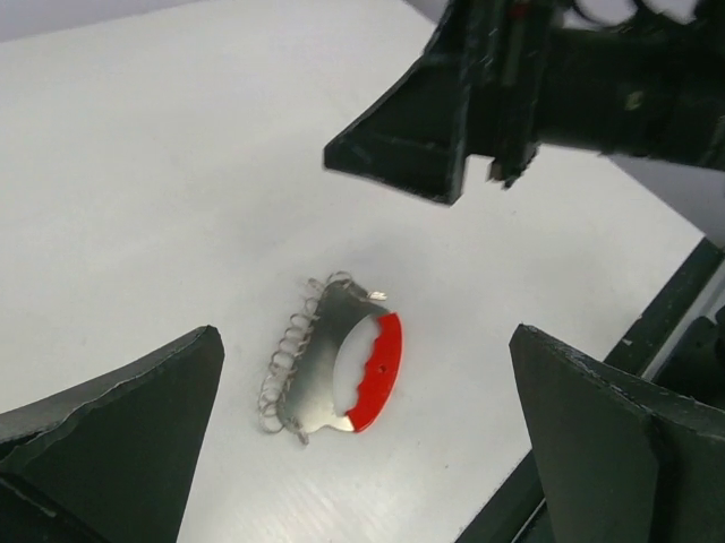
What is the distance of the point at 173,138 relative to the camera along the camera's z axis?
53.6 cm

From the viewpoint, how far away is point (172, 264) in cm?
44.9

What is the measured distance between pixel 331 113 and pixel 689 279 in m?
0.48

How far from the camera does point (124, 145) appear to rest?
20.33 inches

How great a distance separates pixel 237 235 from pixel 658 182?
0.62m

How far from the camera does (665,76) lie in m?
0.20

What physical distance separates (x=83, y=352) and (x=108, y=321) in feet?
0.10

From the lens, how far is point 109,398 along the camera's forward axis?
8.8cm

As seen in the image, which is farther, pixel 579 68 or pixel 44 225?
pixel 44 225

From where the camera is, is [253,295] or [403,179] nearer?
[403,179]

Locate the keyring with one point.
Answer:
(341, 361)

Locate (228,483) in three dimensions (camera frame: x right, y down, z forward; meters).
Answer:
(-0.098, 0.155, 0.357)

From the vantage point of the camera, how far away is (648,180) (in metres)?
0.68

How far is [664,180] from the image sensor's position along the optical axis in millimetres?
714

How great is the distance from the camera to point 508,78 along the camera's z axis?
218 mm

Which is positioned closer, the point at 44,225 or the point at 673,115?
the point at 673,115

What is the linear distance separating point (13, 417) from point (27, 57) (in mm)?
638

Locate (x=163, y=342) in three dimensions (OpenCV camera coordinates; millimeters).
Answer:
(-164, 58, 407)
